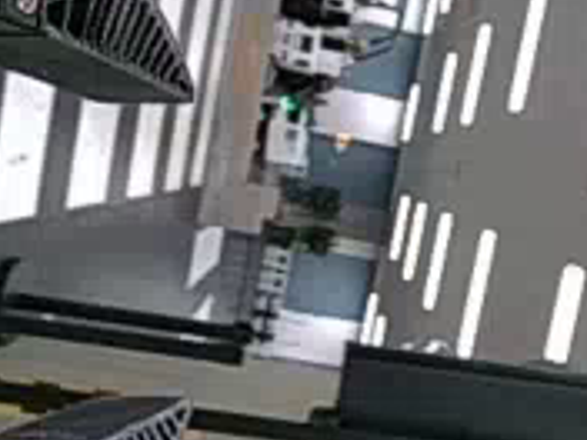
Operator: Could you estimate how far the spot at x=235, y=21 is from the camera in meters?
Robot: 6.58 metres
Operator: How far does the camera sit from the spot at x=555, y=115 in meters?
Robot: 5.06 metres
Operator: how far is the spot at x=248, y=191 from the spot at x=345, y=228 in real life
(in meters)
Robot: 2.77 metres
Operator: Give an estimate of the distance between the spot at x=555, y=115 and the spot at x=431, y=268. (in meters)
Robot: 3.69 metres
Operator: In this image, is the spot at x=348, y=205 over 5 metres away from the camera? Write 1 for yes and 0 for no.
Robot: 1
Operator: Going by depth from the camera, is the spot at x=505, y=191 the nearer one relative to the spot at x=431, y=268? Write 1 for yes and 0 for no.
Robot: 1
